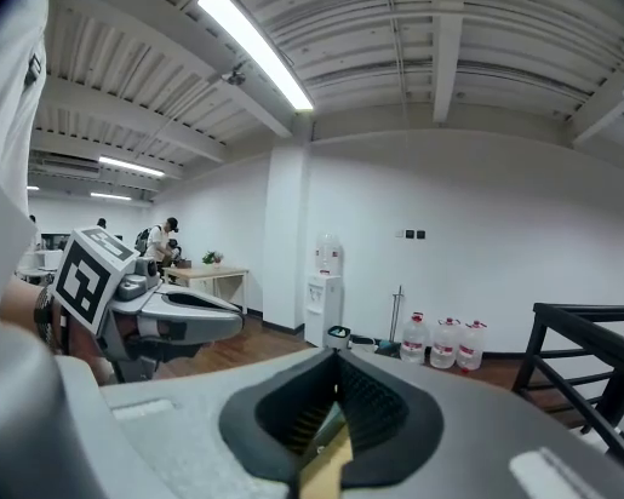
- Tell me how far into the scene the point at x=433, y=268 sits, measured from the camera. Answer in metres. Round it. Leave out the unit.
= 1.57
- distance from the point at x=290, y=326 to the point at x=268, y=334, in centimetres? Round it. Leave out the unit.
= 29
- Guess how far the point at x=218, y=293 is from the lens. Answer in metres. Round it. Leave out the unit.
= 3.02
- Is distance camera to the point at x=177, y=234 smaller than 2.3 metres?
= no
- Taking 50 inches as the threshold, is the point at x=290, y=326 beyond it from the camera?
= yes
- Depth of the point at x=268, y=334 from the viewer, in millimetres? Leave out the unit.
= 2083
